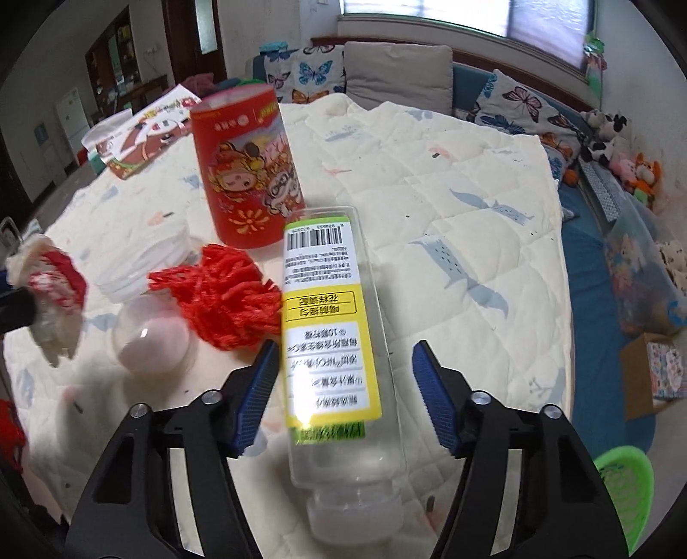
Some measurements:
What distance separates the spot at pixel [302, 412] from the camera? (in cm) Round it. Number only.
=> 8
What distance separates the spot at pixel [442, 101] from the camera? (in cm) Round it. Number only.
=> 106
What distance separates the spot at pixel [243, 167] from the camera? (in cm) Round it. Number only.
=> 14
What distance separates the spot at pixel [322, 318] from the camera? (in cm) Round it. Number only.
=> 10
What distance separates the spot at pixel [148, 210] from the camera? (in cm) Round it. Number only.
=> 25
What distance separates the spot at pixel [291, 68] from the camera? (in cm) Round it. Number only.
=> 119
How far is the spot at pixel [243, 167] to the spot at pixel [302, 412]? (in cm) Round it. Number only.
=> 13
